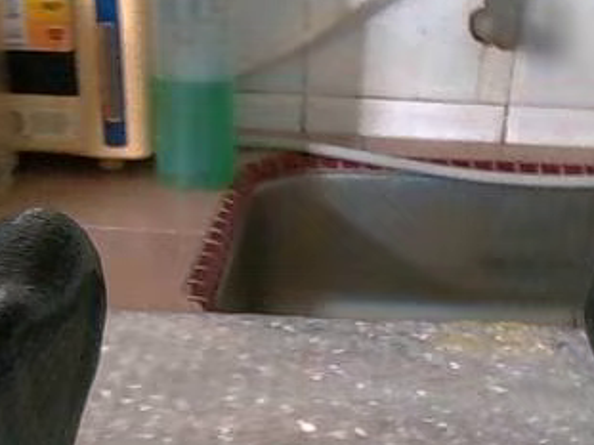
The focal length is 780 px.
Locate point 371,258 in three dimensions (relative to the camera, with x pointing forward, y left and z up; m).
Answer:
(0.670, -0.065, -0.032)

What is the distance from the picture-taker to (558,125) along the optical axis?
0.71 metres

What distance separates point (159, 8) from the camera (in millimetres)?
519

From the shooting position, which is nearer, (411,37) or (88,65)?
(88,65)

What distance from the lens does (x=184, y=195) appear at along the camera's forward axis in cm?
55.2

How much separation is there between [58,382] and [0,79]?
501 millimetres

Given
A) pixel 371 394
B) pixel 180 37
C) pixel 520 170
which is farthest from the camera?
pixel 520 170

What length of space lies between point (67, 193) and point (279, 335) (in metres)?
0.27

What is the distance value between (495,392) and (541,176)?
382 mm

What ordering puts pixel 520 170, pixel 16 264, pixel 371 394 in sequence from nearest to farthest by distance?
pixel 16 264, pixel 371 394, pixel 520 170

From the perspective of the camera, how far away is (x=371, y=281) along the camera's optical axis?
675mm

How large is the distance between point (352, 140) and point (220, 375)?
42.8 centimetres

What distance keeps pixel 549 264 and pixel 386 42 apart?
24.1cm

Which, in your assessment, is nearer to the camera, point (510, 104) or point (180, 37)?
point (180, 37)

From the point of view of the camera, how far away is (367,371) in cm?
30.7

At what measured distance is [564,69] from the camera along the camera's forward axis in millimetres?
695

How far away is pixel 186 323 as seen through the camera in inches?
13.61

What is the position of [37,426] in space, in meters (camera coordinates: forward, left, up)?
(0.078, 0.026, -0.021)

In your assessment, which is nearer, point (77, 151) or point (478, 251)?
point (77, 151)

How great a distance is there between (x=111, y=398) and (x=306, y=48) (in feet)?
1.53

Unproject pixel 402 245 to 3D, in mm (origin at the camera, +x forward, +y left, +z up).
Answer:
(666, -91, -20)

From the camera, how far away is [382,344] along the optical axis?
326 mm

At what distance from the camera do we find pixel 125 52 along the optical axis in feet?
1.75
